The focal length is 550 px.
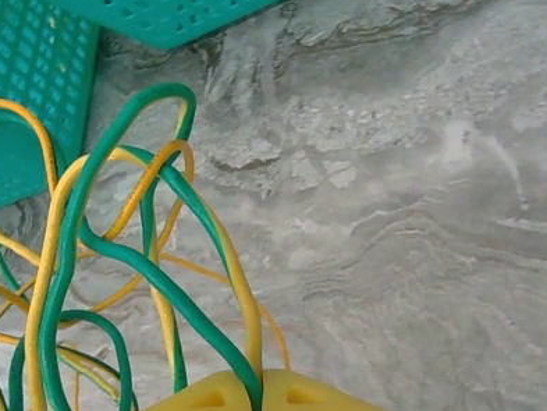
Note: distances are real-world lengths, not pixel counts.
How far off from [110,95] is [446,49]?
0.671ft

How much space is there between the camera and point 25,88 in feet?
0.91

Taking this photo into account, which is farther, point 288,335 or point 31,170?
point 31,170

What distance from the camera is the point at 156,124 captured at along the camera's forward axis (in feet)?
0.98

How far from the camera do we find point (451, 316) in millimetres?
182

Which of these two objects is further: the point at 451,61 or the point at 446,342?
the point at 451,61

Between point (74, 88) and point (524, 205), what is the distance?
0.834 ft

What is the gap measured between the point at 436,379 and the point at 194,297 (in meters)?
0.11

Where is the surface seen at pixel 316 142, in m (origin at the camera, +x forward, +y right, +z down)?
(0.236, 0.018, -0.027)

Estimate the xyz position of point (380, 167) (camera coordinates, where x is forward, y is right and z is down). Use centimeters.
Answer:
(21.5, 4.2, -1.5)

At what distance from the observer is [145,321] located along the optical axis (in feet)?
0.82

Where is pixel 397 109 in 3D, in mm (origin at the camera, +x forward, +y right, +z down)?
(221, 50, -39)

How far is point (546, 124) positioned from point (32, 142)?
24.0cm

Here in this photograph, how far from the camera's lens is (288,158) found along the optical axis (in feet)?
0.79

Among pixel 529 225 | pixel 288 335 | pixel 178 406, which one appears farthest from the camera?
pixel 288 335

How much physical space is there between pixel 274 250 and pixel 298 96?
0.07m

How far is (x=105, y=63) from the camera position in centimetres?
34.8

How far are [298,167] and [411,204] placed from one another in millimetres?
54

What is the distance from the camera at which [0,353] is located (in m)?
0.30

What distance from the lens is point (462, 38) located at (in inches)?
8.54

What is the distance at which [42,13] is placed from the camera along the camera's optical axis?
11.64 inches

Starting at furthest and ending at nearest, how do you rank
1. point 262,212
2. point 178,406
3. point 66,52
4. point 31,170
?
point 66,52 → point 31,170 → point 262,212 → point 178,406

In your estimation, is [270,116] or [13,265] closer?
[270,116]
